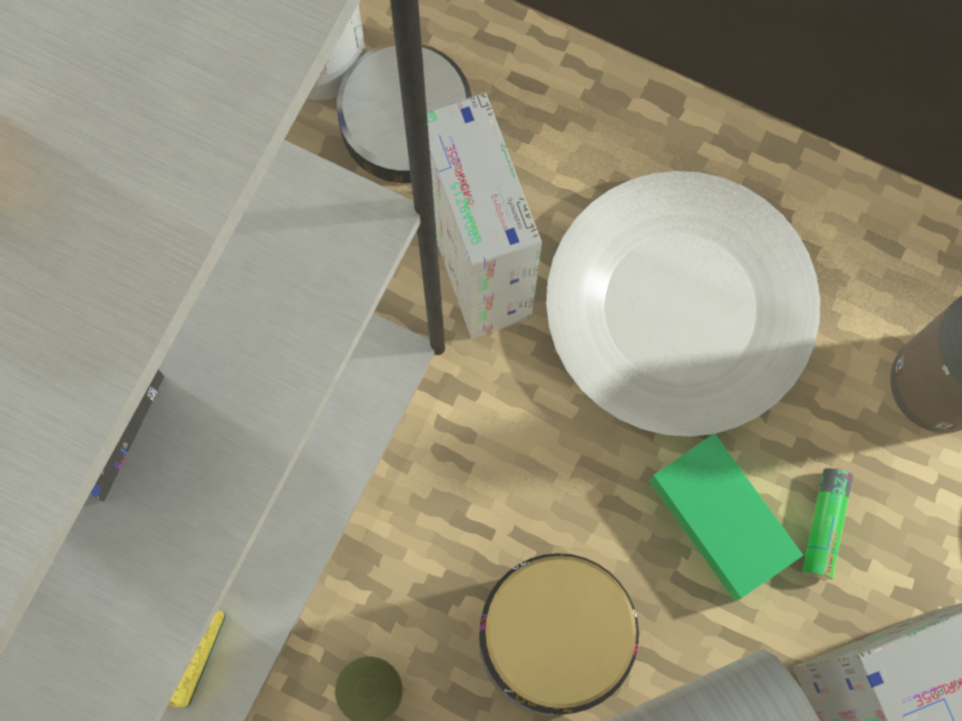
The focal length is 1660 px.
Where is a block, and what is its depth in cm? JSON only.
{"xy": [725, 517], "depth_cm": 98.5}
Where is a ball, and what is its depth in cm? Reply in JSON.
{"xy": [368, 689], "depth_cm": 94.9}
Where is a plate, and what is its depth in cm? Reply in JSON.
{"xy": [683, 303], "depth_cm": 103.6}
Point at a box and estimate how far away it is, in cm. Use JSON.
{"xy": [482, 217], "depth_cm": 87.5}
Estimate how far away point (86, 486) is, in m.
0.449
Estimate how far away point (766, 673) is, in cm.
64.6
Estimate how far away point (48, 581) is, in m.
0.714
